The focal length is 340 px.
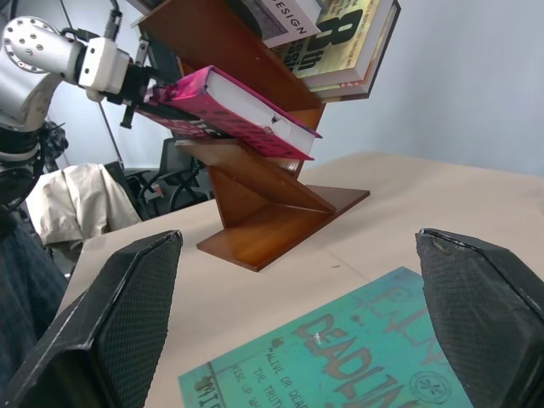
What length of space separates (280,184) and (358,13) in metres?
0.251

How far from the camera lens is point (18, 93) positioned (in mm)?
387

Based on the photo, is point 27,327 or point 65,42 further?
point 27,327

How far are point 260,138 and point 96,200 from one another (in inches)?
53.71

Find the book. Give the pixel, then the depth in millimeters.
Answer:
[234, 111], 348 millimeters

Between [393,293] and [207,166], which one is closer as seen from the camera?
[393,293]

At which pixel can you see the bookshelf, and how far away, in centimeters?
(256, 213), 64.8 centimeters

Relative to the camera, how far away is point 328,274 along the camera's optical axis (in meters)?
0.414

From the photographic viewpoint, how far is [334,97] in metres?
0.512

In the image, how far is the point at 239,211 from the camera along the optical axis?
2.092 ft

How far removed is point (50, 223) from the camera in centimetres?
138.4

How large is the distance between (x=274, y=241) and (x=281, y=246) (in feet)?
0.077

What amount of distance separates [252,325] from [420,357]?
0.578 feet

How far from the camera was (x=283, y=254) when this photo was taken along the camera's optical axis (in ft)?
1.599

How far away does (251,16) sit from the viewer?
415mm

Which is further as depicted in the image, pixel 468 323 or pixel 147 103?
pixel 147 103

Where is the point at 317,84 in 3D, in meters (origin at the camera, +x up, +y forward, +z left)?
(0.181, 0.503, -0.076)

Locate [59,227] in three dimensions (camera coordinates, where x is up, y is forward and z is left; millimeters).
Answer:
(-93, 1410, 871)

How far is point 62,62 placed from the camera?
1.188ft
